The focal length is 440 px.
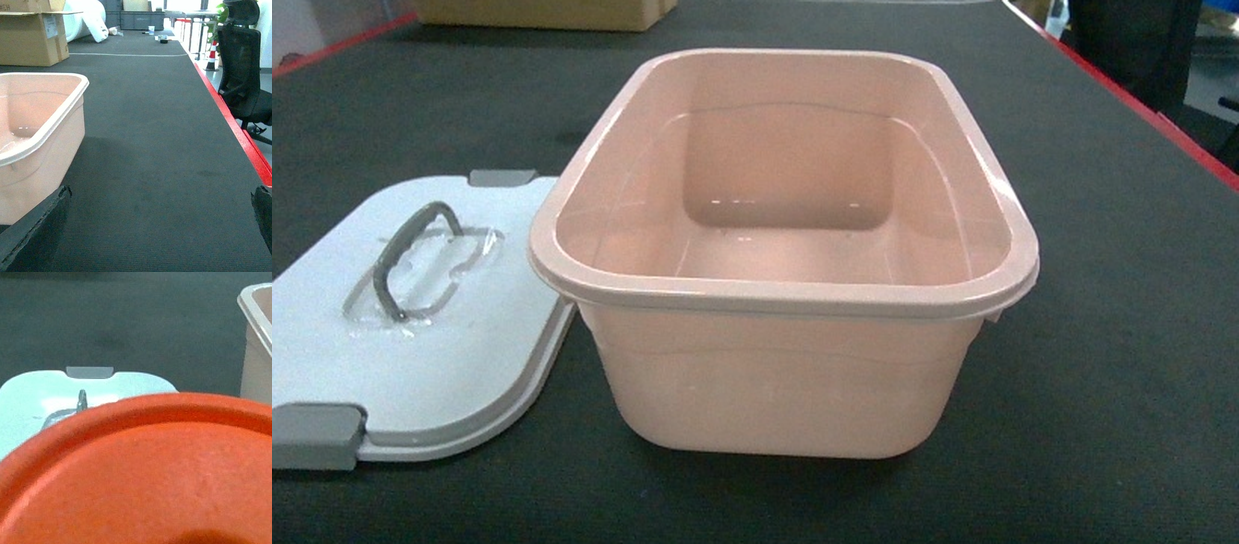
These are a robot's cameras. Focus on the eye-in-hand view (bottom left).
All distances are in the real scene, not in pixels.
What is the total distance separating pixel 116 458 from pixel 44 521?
0.81 inches

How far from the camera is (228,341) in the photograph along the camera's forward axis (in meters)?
0.77

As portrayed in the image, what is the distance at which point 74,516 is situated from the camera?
8.6 cm

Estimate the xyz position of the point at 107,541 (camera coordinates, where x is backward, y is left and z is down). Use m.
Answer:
(-0.083, 0.005, 0.025)

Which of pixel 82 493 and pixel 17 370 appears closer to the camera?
pixel 82 493

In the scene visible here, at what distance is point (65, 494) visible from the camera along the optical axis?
0.09 metres

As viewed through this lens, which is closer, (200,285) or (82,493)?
(82,493)

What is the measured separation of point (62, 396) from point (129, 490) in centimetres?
46.4

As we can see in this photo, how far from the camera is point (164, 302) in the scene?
94.4cm

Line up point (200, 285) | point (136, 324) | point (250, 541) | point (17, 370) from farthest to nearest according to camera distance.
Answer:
point (200, 285) → point (136, 324) → point (17, 370) → point (250, 541)

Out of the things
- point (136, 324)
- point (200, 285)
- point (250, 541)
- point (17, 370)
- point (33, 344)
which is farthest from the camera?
point (200, 285)

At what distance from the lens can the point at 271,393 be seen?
39.9 cm

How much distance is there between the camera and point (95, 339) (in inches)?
29.85

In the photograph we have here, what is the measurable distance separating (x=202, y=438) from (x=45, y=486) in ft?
0.12

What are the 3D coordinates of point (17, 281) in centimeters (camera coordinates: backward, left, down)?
(-104.8, 28.6, -30.7)

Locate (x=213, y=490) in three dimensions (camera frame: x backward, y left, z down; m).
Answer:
(-0.090, -0.015, 0.017)

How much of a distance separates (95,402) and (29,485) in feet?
1.47

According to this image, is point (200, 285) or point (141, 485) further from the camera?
point (200, 285)

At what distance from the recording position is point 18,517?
0.278 feet

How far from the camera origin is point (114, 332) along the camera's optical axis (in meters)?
0.79

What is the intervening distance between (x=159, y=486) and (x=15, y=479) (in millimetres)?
29

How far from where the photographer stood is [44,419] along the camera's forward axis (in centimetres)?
49.7

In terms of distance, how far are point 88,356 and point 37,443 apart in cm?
60.7
